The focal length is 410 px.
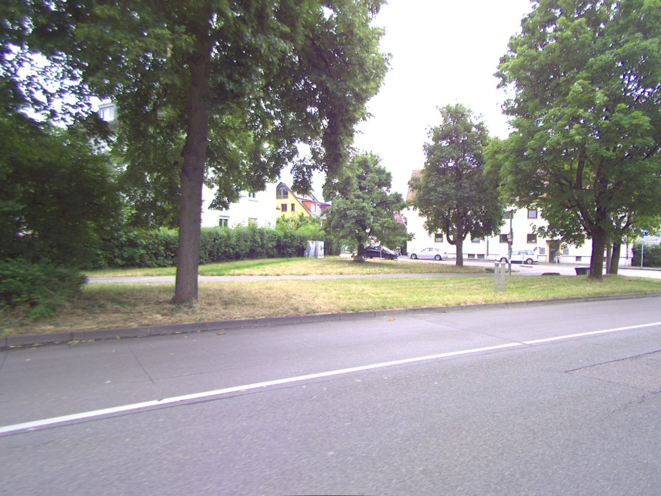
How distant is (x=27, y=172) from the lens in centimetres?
866

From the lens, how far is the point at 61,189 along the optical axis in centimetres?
886

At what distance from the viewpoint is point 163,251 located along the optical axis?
21812mm

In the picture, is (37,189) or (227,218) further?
(227,218)

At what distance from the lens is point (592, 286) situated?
16450 millimetres

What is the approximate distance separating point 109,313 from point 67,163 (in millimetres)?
4193

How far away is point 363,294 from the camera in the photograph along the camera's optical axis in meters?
12.0

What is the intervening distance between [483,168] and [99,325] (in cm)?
2161

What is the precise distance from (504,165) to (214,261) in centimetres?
1677

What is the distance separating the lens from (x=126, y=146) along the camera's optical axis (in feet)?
33.3

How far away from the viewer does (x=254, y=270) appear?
21602 millimetres

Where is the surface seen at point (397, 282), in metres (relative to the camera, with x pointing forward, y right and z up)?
(17.05, 2.80, -1.40)

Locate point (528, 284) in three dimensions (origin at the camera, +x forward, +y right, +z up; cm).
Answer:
(1692, 824, -148)

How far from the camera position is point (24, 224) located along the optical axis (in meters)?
8.39

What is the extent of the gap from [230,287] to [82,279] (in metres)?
4.64

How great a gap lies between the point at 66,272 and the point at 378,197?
2493 centimetres

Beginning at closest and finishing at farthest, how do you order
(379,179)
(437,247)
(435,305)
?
(435,305) < (379,179) < (437,247)

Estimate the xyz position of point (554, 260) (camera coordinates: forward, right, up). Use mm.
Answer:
(46158, 25499, -1356)

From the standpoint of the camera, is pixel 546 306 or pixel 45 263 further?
pixel 546 306

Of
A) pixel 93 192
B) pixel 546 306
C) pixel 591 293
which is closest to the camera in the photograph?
pixel 93 192

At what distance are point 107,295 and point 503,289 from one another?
12.8m

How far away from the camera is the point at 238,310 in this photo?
8.72 meters

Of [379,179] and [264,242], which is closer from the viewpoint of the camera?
[264,242]
